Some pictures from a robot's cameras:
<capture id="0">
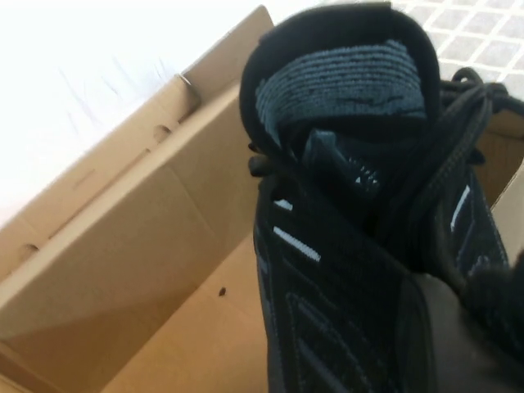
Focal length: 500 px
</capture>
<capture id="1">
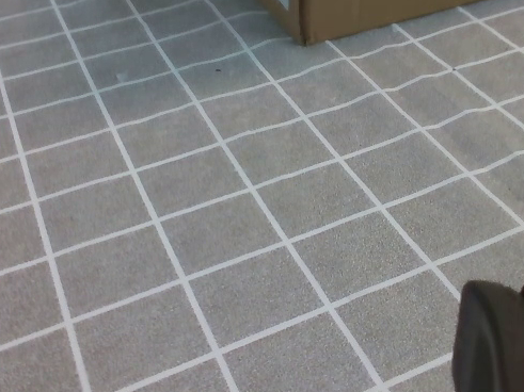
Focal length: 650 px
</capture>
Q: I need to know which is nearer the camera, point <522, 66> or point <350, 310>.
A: Point <350, 310>.
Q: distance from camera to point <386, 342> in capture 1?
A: Around 24.5 centimetres.
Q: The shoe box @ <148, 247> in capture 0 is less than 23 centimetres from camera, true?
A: No.
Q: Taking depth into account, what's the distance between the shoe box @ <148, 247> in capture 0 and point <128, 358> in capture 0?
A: Around 9.8 centimetres.
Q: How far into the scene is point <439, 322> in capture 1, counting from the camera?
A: Around 25.0 centimetres.
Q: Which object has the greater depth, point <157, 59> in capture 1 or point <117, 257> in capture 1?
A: Point <157, 59> in capture 1.
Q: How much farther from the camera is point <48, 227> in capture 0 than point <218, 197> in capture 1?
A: 20.0 centimetres.
